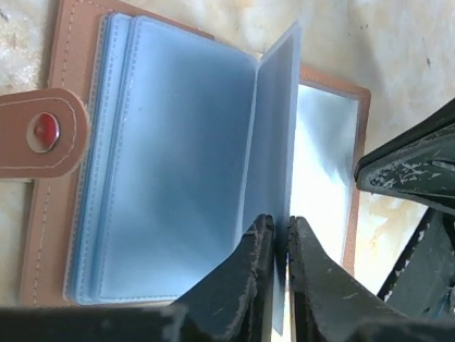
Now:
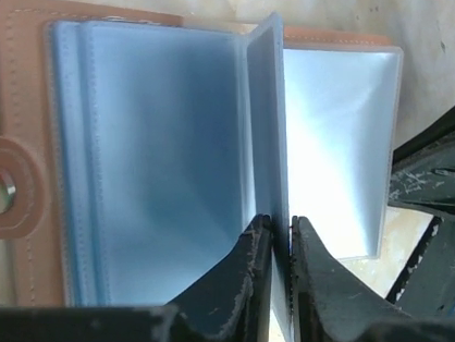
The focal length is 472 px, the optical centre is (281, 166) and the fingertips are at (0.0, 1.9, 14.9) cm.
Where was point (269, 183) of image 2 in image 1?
[269, 187]
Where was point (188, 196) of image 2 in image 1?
[195, 196]
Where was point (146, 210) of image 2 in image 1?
[153, 200]
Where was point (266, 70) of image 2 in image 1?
[281, 75]
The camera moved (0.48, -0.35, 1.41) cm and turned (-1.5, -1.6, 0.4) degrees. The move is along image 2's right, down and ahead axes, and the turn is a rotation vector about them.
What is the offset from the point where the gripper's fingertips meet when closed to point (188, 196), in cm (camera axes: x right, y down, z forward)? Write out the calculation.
Same point in image 1: (195, 196)
Lens distortion: small
With the camera's turn undone = (195, 196) rotated by (1.5, 1.6, -0.4) degrees = (209, 184)
Parallax in x = 209 - 188 = 21 px
Pixels from centre = 209 - 281 = -72 px
Depth = (focal length × move right - pixels from centre × move ahead) / parallax = (472 × 0.48 - (-72) × 1.41) / 21 = (226.56 - (-101.52)) / 21 = 328.08 / 21 = 15.6 cm
Right of the camera = (x - centre x) × depth / focal length = (188 - 281) × 15.6 / 472 = -3.1 cm
Down from the camera = (y - centre y) × depth / focal length = (196 - 166) × 15.6 / 472 = 1.0 cm
From the fingertips = (right, down, depth) - fingertips = (-3.1, 1.0, 15.6) - (0.0, 1.9, 14.9) = (-3.1, -0.9, 0.7) cm
Would the fingertips close on that exact spot? maybe
